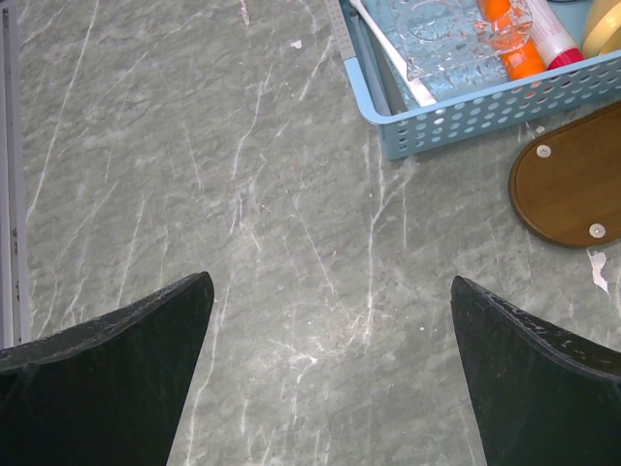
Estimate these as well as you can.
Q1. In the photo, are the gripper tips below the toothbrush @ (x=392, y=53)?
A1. yes

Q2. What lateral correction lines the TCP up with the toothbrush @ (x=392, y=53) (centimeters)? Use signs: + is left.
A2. -4.6

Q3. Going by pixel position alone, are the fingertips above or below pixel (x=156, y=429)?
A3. above

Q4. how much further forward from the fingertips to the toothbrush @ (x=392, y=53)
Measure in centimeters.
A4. 30.8

